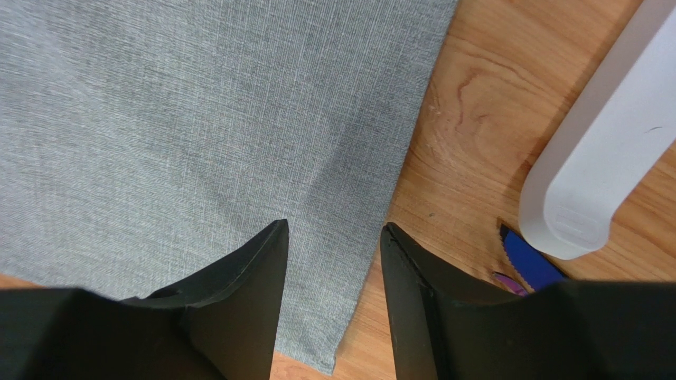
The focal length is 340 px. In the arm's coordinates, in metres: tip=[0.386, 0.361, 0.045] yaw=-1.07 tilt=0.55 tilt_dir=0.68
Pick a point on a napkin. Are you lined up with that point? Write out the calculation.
Napkin: pixel (198, 119)
Going straight down, the gripper lands at: (337, 207)
Error right in the picture: about -0.067 m
Error up in the picture: about 0.044 m
Picture right, in the arm's axes = (cos(yaw), sin(yaw)) = (cos(-1.07), sin(-1.07)) = (0.480, -0.877)
Picture up, in the arm's axes = (-sin(yaw), cos(yaw)) = (0.877, 0.480)
Move = error right * picture right + error up * picture up = -0.067 * (0.480, -0.877) + 0.044 * (0.877, 0.480) = (0.006, 0.080) m
New position = tip + move = (0.386, 0.361) + (0.006, 0.080) = (0.392, 0.441) m
Length of the move = sqrt(0.006^2 + 0.080^2) = 0.080 m
Lined up (within 0.02 m)? 0.080 >= 0.02, so no
